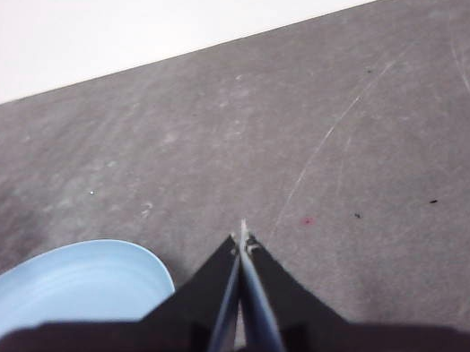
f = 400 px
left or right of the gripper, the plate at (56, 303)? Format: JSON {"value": "left"}
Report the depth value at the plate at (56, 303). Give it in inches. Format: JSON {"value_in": 12.2}
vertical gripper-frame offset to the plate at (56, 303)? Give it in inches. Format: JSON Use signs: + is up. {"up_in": -5.4}
